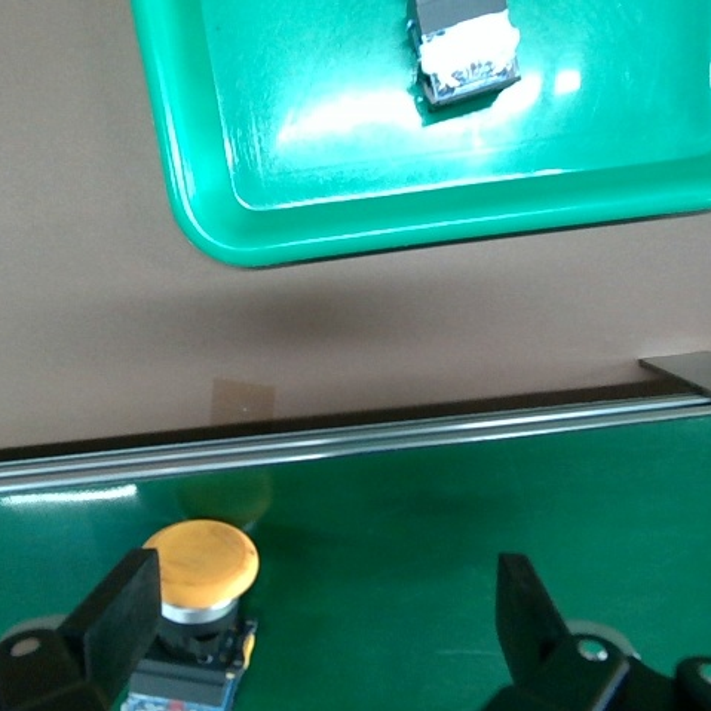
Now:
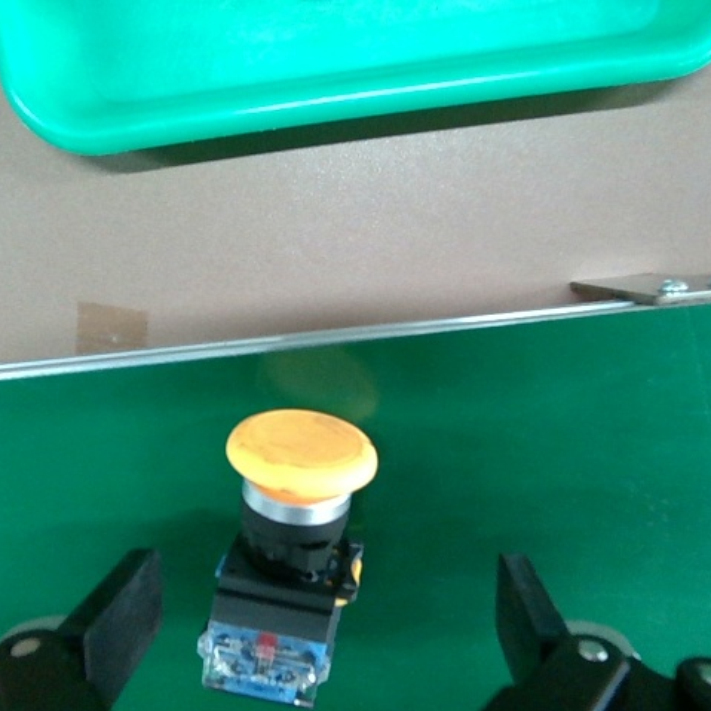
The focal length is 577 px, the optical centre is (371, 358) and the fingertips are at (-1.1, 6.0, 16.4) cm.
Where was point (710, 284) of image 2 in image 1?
out of view
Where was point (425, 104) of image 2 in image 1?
[517, 228]
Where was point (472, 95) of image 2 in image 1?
[561, 220]
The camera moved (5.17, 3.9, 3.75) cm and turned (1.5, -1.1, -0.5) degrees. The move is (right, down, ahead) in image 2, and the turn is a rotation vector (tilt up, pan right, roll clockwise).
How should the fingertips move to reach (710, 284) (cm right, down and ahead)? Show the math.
Same point in image 1: out of view, so can't triangulate
Depth ≈ 16.9 cm
Right of the camera = (x - centre x) * depth / focal length = (710 - 371) * 16.9 / 577 = 9.9 cm
Down from the camera = (y - centre y) * depth / focal length = (284 - 358) * 16.9 / 577 = -2.2 cm
From the fingertips = (right, down, depth) - fingertips = (9.9, -2.2, 16.9) - (-1.1, 6.0, 16.4) = (11.0, -8.2, 0.5) cm
Would closing now pinch that exact spot? no
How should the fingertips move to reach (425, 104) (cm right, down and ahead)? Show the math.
Same point in image 1: (517, 228)
Lens distortion: small
Corrected for the turn = (517, 228) rotated by (-1.5, 1.1, 0.5) degrees = (529, 244)
Parallax in y = 244 - 104 = 140 px
Pixels from centre = 244 - 358 = -114 px
Depth = (focal length * move down - pixels from centre * move ahead) / parallax = (577 * 3.9 - (-114) * 3.75) / 140 = (2250.3 - (-427.5)) / 140 = 2677.8 / 140 = 19.1 cm
Right of the camera = (x - centre x) * depth / focal length = (425 - 371) * 19.1 / 577 = 1.8 cm
Down from the camera = (y - centre y) * depth / focal length = (104 - 358) * 19.1 / 577 = -8.4 cm
From the fingertips = (right, down, depth) - fingertips = (1.8, -8.4, 19.1) - (-1.1, 6.0, 16.4) = (2.9, -14.4, 2.7) cm
Would closing now pinch that exact spot? no
